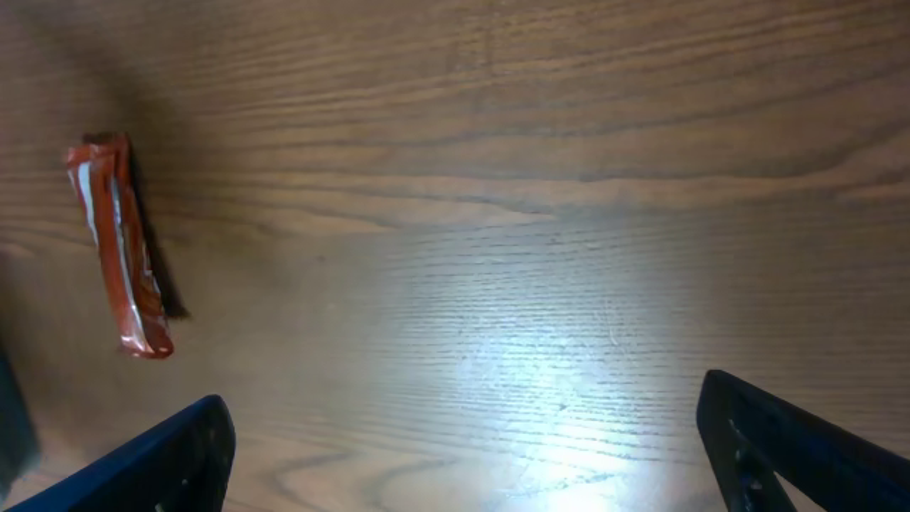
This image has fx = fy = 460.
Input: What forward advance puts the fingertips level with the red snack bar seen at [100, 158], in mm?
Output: 254 mm along the approach axis.
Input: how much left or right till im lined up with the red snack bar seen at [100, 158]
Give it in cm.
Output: Something like 25 cm to the left.
